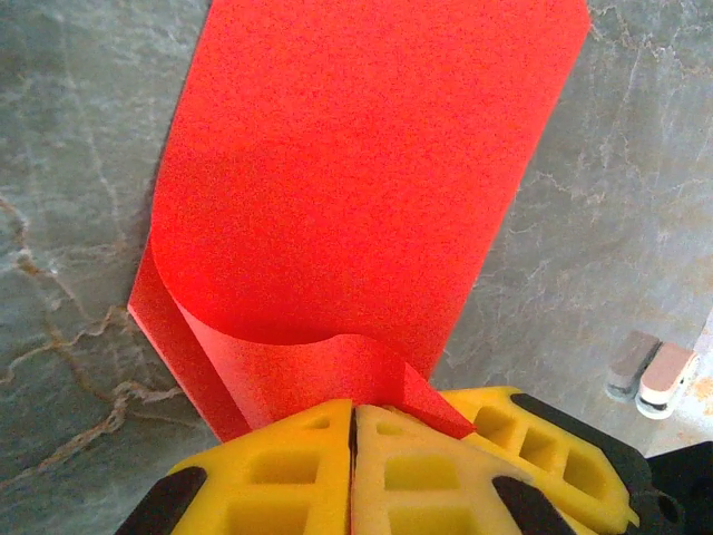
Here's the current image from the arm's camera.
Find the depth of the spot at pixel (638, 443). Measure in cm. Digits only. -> 48.3
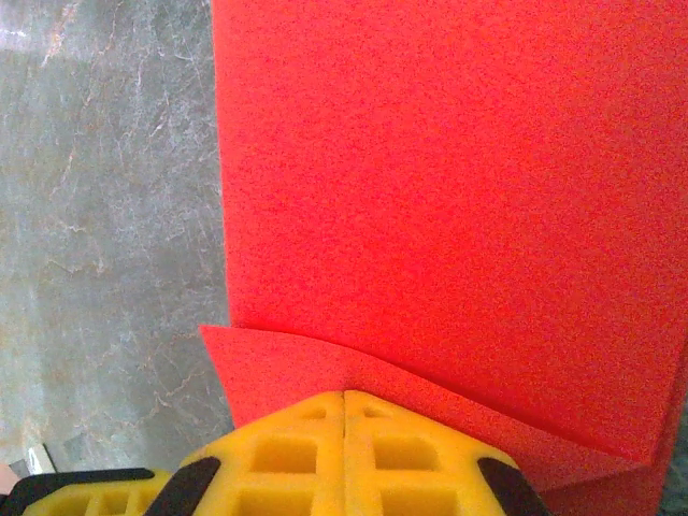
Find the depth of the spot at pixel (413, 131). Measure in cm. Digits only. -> 7.2
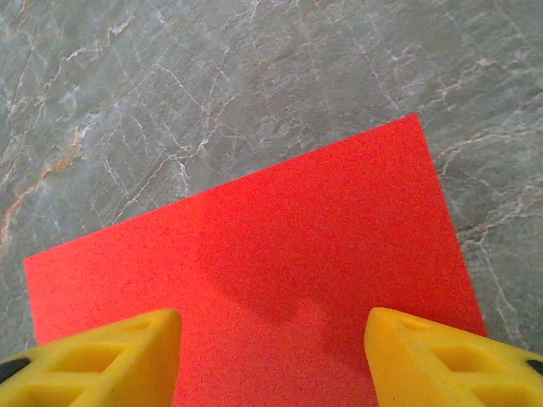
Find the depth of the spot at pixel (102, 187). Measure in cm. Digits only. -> 14.4
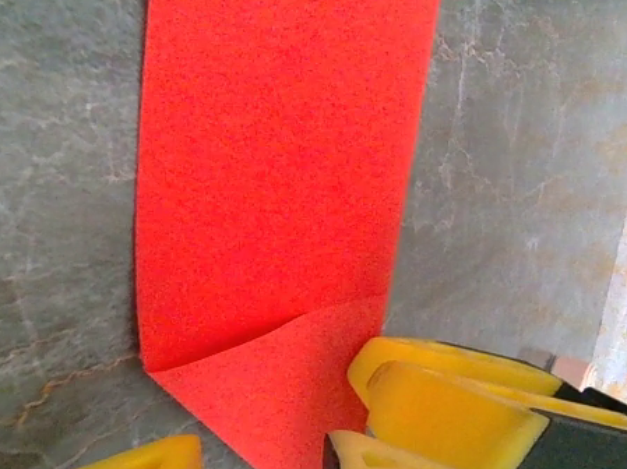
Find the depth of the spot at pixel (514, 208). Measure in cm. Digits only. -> 28.0
